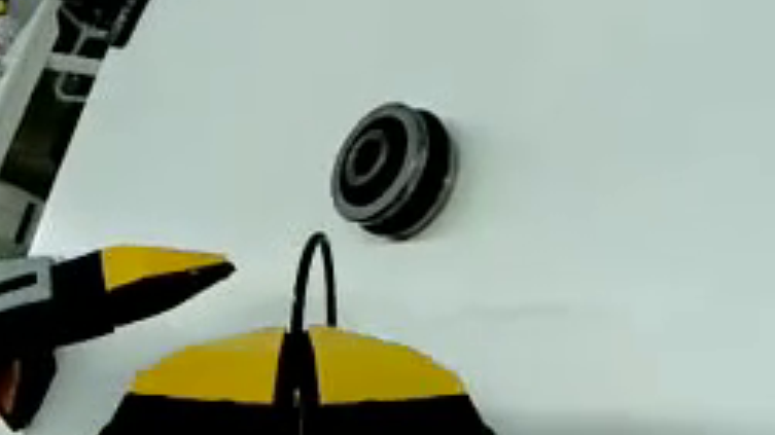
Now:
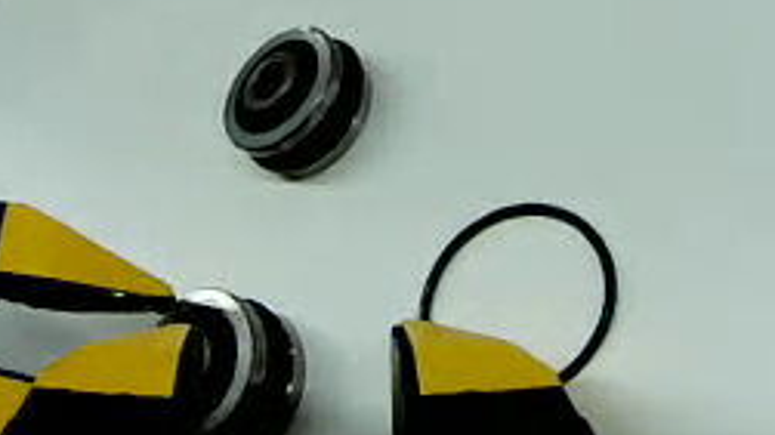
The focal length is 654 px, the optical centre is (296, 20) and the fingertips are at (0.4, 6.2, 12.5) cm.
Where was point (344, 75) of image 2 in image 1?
[431, 142]
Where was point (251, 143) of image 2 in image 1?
[358, 214]
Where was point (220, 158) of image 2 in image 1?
[332, 229]
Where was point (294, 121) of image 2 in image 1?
[394, 190]
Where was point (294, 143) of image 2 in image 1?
[396, 209]
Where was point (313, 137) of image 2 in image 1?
[412, 201]
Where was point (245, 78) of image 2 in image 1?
[345, 157]
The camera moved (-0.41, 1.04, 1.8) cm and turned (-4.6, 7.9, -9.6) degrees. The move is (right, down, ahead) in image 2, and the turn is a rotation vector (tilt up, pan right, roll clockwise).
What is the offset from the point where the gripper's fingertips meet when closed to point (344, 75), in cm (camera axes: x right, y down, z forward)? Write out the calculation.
In image 1: (431, 142)
Lens distortion: too large to triangulate
Depth by eye ≈ 17.6 cm
Right of the camera = (x − centre x) × depth ÷ focal length = (344 − 296) × 17.6 ÷ 654 = 1.3 cm
Down from the camera = (y − centre y) × depth ÷ focal length = (75 − 20) × 17.6 ÷ 654 = 1.5 cm
From the fingertips = (right, down, depth) − fingertips = (1.3, 1.5, 17.6) − (0.4, 6.2, 12.5) = (0.9, -4.7, 5.1) cm
Between the fingers? no
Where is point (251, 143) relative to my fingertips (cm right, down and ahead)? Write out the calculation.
In image 1: (358, 214)
Lens distortion: too large to triangulate
Depth by eye ≈ 17.8 cm
Right of the camera = (x − centre x) × depth ÷ focal length = (251 − 296) × 17.8 ÷ 654 = -1.2 cm
Down from the camera = (y − centre y) × depth ÷ focal length = (143 − 20) × 17.8 ÷ 654 = 3.3 cm
From the fingertips = (right, down, depth) − fingertips = (-1.2, 3.3, 17.8) − (0.4, 6.2, 12.5) = (-1.6, -2.9, 5.3) cm
Between the fingers? no
